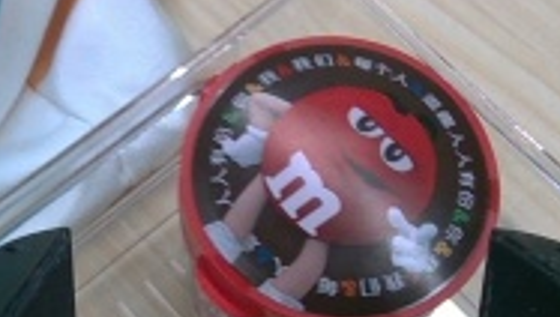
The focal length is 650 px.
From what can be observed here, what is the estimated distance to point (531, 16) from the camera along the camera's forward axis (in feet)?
0.85

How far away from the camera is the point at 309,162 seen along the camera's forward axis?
0.11 metres

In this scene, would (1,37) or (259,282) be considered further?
(1,37)

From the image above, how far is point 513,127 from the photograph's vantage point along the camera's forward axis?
236mm

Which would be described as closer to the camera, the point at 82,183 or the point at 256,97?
the point at 256,97

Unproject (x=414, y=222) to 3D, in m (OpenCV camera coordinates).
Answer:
(0.021, 0.010, 0.103)

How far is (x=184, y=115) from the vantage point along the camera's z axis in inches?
7.88

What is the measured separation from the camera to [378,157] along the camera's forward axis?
0.11 m

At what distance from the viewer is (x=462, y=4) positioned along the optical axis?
0.26 metres

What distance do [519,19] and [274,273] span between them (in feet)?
0.59

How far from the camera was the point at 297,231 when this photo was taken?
0.12 metres

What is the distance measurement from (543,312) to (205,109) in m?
0.06

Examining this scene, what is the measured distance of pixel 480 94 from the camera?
0.787 feet

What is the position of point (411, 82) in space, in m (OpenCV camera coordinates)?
(0.024, -0.014, 0.123)

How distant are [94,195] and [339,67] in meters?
0.10

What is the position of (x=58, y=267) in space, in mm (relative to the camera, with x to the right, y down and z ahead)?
(-30, 15, 86)

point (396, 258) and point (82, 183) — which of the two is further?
point (82, 183)

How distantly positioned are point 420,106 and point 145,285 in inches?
4.36

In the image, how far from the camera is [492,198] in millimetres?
109
